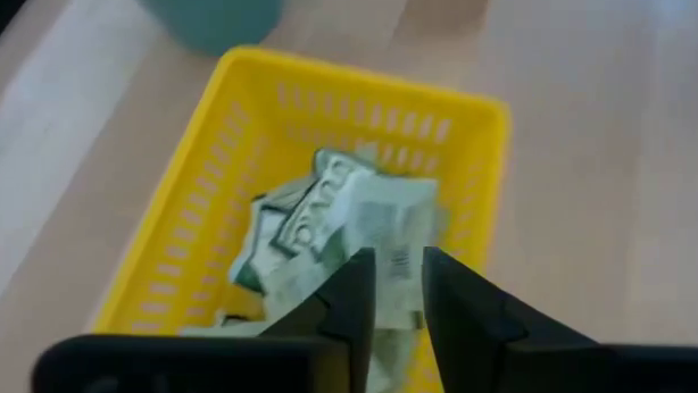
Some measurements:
The spot at x=383, y=237 lies at roughly 14.4 cm from the camera.
The photo places the spot at x=478, y=259 at a depth of 11.6 cm.
The vector from the spot at x=400, y=294 to the spot at x=169, y=279 has a length of 8.6 cm.
Between the spot at x=268, y=130 and the spot at x=169, y=279, the one closer to the camera is the spot at x=169, y=279.
The estimated depth of the spot at x=409, y=331 from the camera is 14.3 cm.
The spot at x=478, y=259 and the spot at x=409, y=331 sit about 4.6 cm from each other.
The distance from the camera to the spot at x=400, y=294 is 14.0 cm.
